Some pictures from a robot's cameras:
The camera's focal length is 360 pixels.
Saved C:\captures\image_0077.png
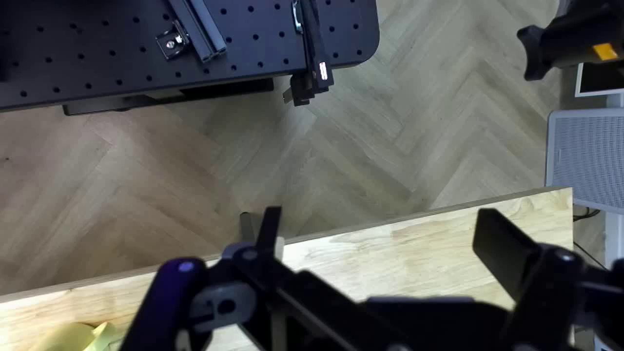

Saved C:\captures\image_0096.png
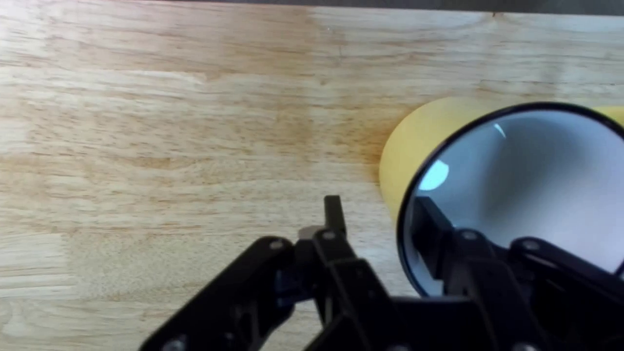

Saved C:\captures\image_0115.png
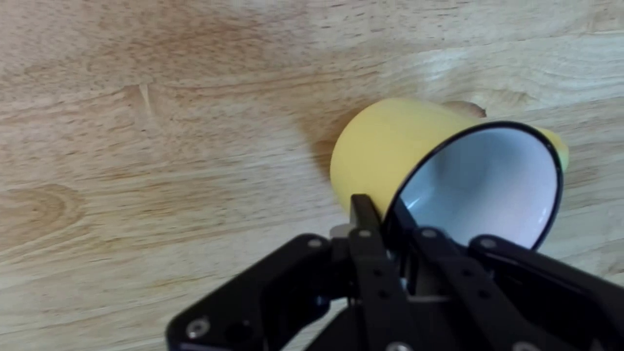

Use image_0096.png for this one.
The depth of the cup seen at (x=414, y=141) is 160 millimetres.
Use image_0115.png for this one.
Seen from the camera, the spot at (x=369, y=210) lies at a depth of 150 millimetres.
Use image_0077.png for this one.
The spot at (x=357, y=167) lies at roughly 1329 millimetres from the camera.
